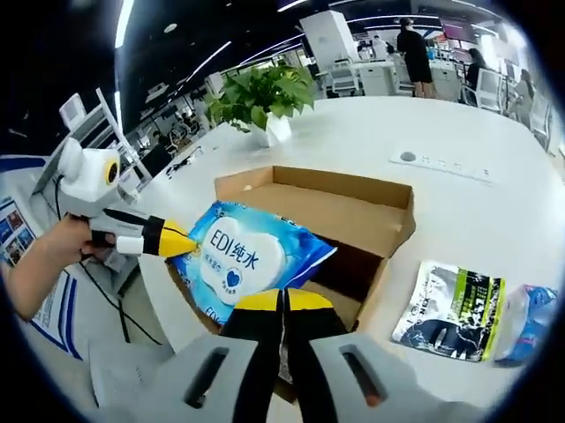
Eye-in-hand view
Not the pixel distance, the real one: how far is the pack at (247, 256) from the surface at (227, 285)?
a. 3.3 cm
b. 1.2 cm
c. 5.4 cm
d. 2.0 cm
a. 3.3 cm

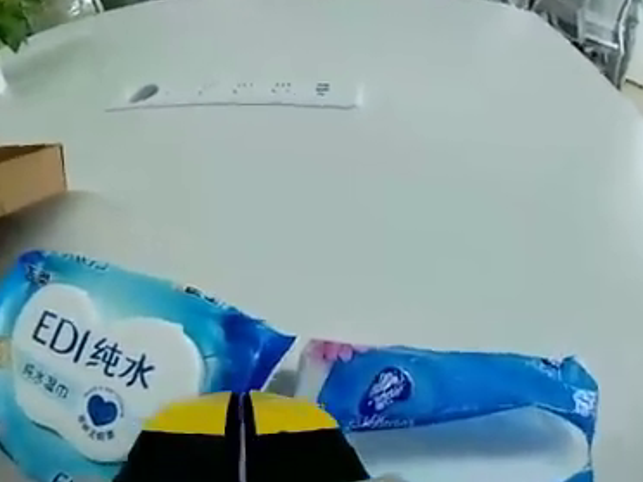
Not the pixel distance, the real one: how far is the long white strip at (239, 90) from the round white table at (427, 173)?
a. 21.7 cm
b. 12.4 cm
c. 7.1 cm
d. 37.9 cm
a. 21.7 cm

